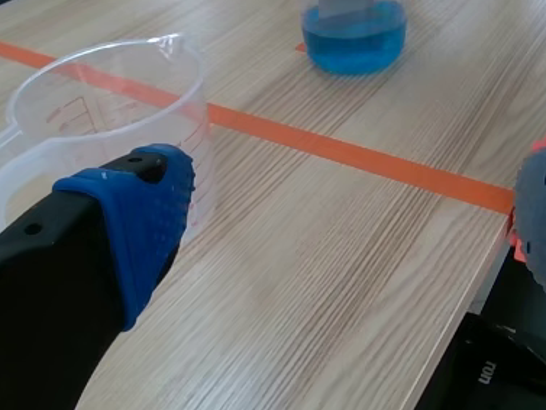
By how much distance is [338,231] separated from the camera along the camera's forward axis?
11.72 inches

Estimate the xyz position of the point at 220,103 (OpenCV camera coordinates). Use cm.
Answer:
(-3.8, -7.4, 41.6)

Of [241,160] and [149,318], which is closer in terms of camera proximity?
[149,318]

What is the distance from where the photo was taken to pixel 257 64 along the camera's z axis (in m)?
0.46

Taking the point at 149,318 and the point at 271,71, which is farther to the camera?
the point at 271,71

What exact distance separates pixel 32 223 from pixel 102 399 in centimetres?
17.2

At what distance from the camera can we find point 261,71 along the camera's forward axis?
1.458ft

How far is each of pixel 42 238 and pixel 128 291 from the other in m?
0.03

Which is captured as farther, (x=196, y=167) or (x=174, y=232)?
(x=196, y=167)

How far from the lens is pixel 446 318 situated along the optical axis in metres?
0.25

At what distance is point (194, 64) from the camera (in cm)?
28.9

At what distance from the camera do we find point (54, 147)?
24.3 cm

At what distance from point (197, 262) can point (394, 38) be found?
0.23 meters

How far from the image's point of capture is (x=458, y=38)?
447 millimetres

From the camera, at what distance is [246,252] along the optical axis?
29.5cm

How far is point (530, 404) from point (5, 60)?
586 mm

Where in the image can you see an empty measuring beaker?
(91, 119)

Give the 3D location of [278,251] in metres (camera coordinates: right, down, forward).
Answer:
(0.003, 0.023, 0.293)
